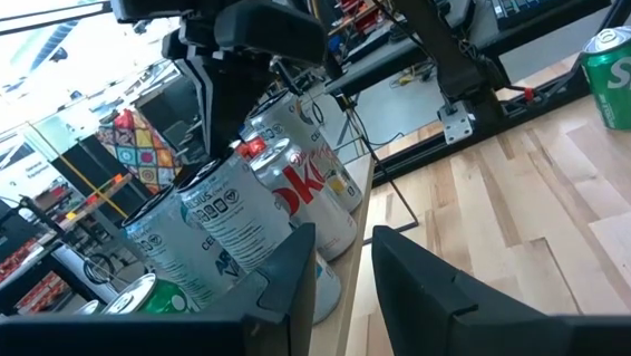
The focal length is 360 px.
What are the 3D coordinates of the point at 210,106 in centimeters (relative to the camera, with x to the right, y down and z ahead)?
(-7.8, -5.3, 26.5)

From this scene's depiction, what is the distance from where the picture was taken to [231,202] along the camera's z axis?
268 millimetres

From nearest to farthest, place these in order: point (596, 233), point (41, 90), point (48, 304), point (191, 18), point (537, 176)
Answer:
point (191, 18), point (596, 233), point (537, 176), point (48, 304), point (41, 90)

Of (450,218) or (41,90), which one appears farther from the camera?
(41,90)

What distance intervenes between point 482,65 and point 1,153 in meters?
4.676

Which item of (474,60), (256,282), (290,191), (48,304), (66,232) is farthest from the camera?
(66,232)

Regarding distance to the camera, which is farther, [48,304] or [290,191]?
[48,304]

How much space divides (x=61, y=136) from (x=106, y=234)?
1358 millimetres

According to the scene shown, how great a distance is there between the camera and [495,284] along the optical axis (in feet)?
1.351

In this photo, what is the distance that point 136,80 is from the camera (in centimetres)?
450.0

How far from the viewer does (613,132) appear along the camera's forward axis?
0.489 metres

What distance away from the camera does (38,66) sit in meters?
3.936

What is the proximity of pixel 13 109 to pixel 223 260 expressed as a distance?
4795 millimetres

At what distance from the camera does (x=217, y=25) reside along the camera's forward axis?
0.681 feet

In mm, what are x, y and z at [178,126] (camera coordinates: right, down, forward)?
(-1717, -645, 4503)

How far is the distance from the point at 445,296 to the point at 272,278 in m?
0.032

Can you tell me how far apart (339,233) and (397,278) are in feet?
0.900

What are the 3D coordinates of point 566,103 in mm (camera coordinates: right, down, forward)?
(421, -125, 601)

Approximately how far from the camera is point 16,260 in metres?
2.630

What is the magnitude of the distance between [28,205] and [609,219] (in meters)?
3.614

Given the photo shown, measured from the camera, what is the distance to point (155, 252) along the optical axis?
0.952 feet

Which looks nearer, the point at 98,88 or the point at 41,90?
the point at 41,90

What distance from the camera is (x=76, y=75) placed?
4159 millimetres
